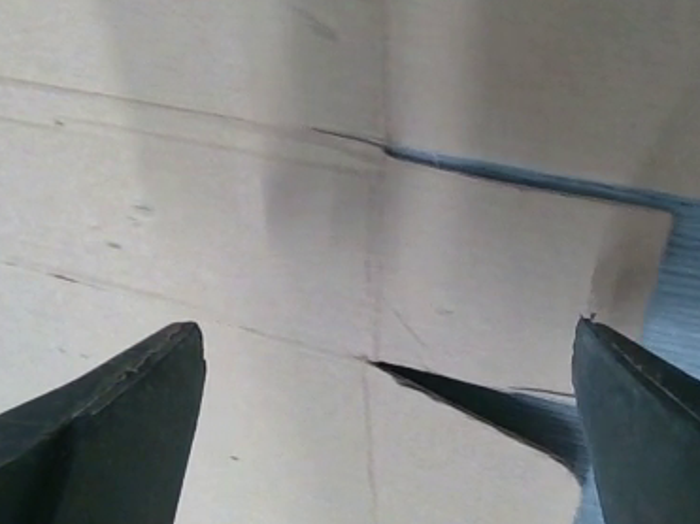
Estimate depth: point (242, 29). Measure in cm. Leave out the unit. 15.0
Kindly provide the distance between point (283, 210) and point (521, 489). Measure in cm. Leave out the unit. 10.1
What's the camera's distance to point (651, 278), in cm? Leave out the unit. 14.6
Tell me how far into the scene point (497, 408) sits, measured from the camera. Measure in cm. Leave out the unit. 18.8
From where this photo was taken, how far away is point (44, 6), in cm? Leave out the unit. 16.8
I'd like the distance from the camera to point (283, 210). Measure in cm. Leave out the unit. 17.6
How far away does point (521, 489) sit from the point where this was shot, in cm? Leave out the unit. 20.2
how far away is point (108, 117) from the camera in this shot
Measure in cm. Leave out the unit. 18.1
